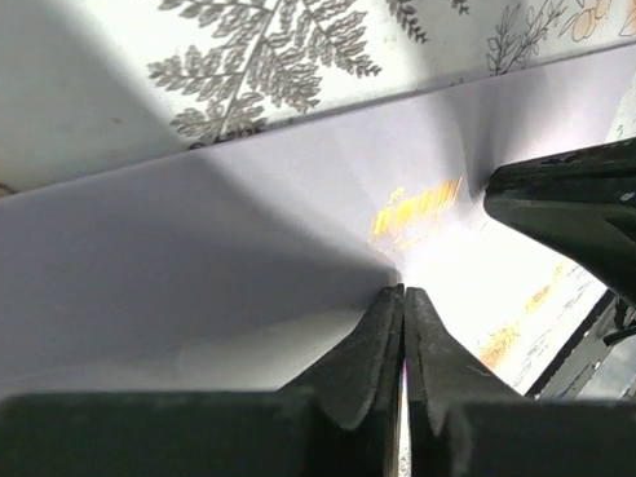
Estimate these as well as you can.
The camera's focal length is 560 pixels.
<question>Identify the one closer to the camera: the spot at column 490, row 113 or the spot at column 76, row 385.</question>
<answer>The spot at column 76, row 385 is closer to the camera.</answer>
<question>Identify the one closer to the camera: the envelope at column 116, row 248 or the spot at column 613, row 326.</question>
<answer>The envelope at column 116, row 248 is closer to the camera.</answer>
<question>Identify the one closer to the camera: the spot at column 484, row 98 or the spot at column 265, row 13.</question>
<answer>The spot at column 265, row 13 is closer to the camera.</answer>
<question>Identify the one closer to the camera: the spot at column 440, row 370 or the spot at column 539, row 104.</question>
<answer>The spot at column 440, row 370 is closer to the camera.</answer>
